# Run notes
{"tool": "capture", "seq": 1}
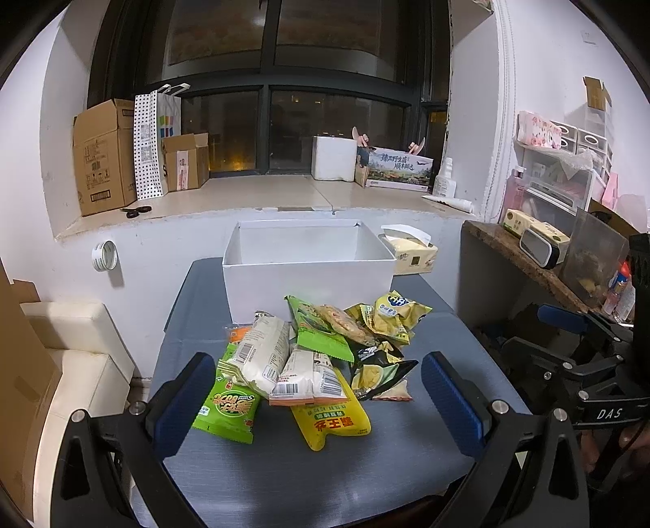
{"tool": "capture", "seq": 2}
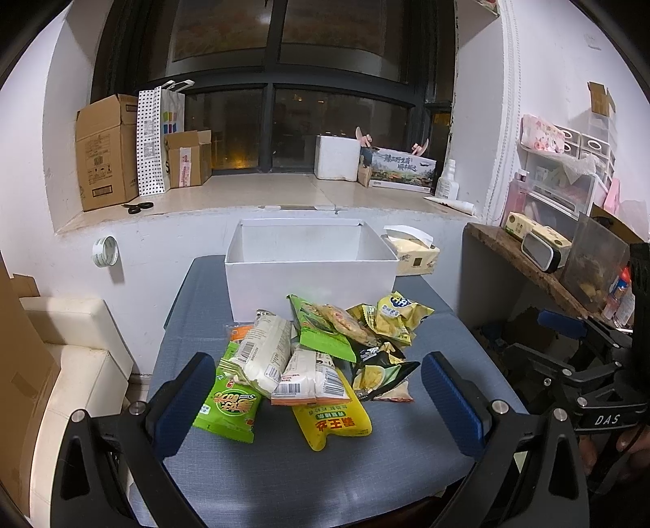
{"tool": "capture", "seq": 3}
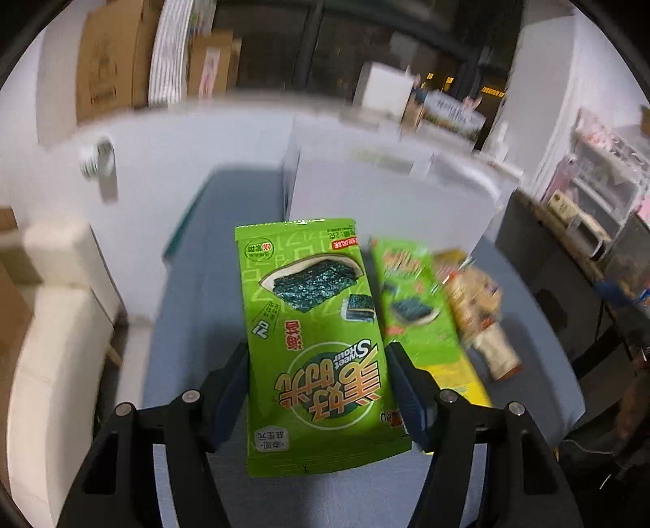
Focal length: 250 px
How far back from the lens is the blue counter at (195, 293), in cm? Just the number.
22.3

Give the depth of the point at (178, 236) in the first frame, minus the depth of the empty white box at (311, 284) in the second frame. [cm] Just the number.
16.6

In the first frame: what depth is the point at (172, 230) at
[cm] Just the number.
55.8

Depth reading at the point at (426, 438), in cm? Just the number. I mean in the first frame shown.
25.9

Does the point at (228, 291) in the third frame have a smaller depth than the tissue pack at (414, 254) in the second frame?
yes

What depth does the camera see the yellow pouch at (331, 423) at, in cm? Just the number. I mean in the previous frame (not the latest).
25.7

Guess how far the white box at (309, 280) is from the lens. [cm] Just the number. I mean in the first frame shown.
40.1

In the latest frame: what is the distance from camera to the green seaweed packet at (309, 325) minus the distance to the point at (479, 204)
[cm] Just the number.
-16.3

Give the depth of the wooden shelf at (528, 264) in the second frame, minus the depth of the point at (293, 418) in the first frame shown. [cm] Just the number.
21.5

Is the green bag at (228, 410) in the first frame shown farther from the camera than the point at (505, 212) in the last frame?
no

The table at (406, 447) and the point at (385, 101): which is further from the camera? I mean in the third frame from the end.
point at (385, 101)

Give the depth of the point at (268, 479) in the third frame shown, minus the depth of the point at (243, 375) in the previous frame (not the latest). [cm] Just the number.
-11.1

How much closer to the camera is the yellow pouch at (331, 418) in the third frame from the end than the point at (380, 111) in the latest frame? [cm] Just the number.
45.4

